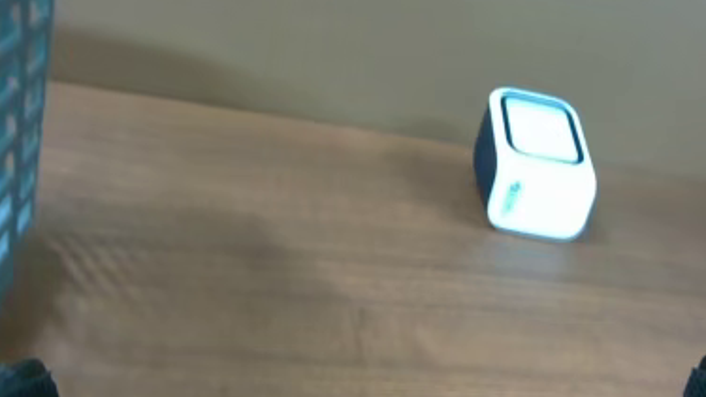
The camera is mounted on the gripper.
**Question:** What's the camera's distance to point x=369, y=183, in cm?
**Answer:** Depth: 54.4 centimeters.

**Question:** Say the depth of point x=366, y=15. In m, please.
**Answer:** About 0.584 meters from the camera.

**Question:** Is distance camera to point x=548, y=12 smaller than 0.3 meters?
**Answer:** nope

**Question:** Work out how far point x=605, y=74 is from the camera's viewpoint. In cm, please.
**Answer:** Estimated at 63.9 centimeters.

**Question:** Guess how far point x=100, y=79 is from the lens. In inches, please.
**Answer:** 23.4 inches.

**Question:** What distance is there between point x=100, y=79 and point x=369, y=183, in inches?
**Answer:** About 11.1 inches, straight-line.

